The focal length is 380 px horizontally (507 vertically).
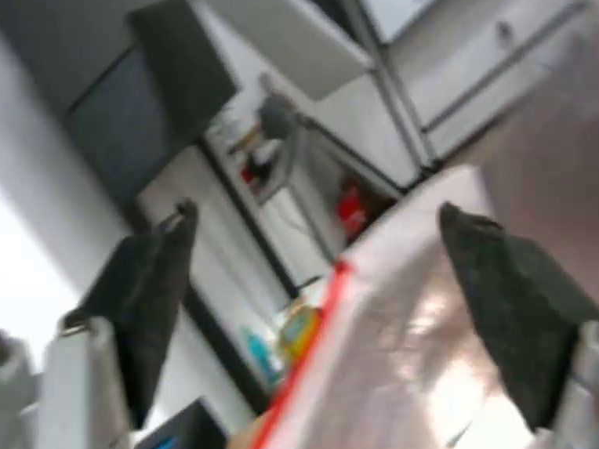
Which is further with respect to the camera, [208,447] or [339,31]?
[339,31]

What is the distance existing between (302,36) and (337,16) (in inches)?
5.01

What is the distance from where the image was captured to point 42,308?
74.7 cm

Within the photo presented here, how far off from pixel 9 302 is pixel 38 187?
0.630ft

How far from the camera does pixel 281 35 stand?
51.56 inches

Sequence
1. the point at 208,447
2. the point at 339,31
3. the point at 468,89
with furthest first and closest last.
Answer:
the point at 468,89 → the point at 339,31 → the point at 208,447

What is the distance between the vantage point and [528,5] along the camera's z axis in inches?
96.85

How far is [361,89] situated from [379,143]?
323 mm

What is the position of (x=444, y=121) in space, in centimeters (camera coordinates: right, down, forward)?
(100.3, -53.6, 267.9)

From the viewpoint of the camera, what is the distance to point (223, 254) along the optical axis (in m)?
1.154

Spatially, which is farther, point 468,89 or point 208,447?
point 468,89

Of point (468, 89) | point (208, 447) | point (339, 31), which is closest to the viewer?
point (208, 447)

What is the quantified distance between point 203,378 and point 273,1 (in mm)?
829

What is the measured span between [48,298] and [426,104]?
248.4cm

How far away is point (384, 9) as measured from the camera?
2347mm

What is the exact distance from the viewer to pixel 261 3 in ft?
3.859

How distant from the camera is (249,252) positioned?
128.6cm

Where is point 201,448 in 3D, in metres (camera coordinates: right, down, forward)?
(-0.178, 0.307, 0.685)

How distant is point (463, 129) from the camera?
2.678 metres

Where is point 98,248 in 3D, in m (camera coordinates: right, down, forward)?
(-0.417, 0.036, 0.774)

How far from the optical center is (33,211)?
682 millimetres

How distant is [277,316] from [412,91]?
1.854 meters
